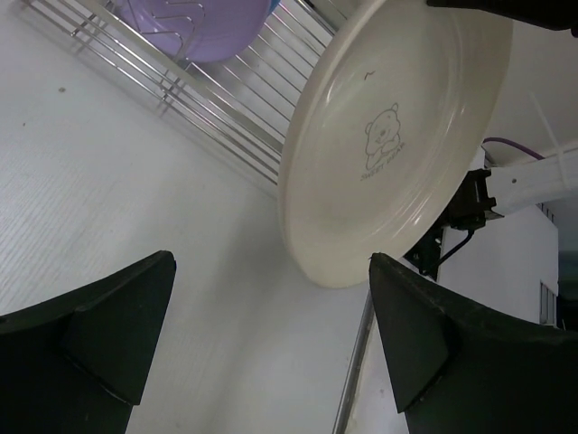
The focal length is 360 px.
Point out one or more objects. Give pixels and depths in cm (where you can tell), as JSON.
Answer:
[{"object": "rack", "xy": [235, 108]}, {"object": "purple plate", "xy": [199, 23], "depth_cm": 40.8}, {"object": "cream plate", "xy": [388, 136], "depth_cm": 22.5}]

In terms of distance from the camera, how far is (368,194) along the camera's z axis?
0.240 meters

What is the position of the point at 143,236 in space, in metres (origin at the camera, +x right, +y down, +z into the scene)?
(-0.151, 0.017, 0.385)

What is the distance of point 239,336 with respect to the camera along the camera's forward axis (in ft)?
1.376

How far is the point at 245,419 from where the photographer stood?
0.401 m

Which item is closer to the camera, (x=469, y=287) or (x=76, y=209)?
(x=76, y=209)

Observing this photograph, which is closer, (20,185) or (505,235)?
(20,185)

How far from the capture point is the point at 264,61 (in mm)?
533

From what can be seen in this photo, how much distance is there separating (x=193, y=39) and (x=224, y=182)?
17.4 cm

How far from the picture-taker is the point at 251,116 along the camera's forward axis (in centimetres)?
50.1

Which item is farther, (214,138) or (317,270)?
(214,138)

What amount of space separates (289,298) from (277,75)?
1.100 ft

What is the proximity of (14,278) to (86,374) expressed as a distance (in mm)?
299

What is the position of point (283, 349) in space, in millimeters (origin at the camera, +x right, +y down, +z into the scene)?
(1, 162, 446)

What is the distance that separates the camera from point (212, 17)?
15.83 inches

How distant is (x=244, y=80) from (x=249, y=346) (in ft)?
1.189

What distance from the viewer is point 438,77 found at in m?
0.225

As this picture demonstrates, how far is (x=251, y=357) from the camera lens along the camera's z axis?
42.2cm
